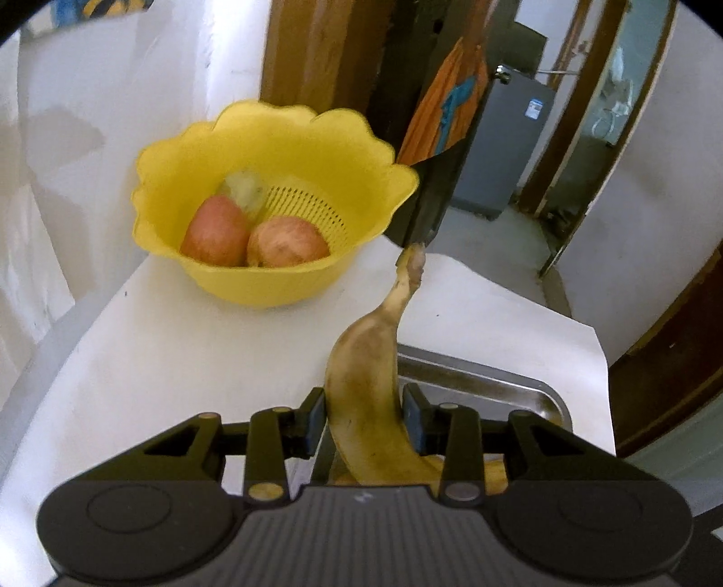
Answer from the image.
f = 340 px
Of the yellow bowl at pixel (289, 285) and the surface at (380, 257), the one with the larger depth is the surface at (380, 257).
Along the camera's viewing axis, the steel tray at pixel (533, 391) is 25.2 cm out.
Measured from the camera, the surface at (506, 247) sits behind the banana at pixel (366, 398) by 149.9 cm.
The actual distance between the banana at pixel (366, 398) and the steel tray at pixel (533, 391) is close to 18.8 cm.
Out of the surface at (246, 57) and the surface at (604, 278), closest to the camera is the surface at (246, 57).
